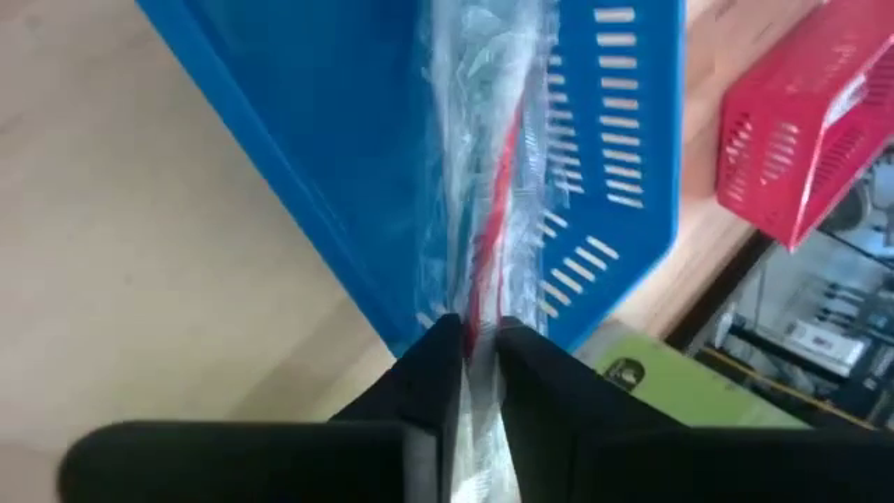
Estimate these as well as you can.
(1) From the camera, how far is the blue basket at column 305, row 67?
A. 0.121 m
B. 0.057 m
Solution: A
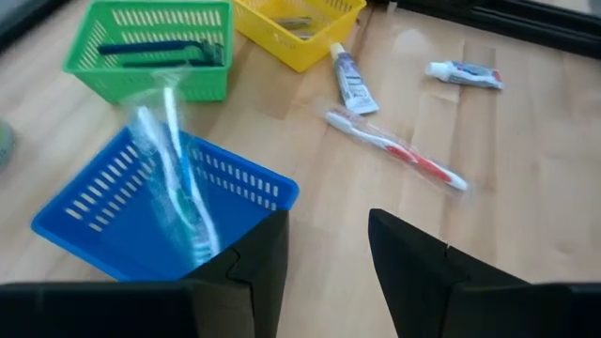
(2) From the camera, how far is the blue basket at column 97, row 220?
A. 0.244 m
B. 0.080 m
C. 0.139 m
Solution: A
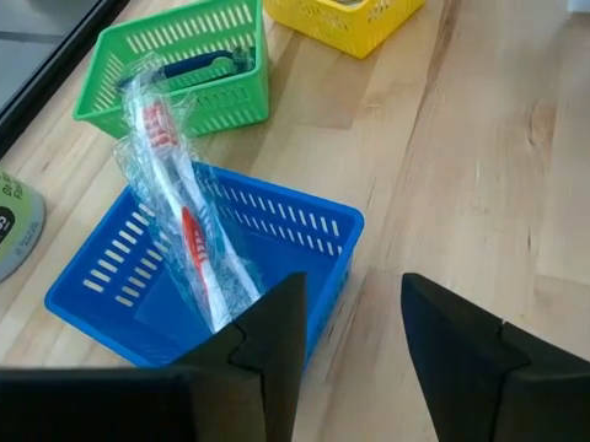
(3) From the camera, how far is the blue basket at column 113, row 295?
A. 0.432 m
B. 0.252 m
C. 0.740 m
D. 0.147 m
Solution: B
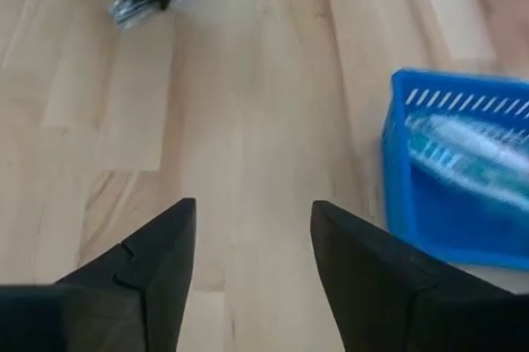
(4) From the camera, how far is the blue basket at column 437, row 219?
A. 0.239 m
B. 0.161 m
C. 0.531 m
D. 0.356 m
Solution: A
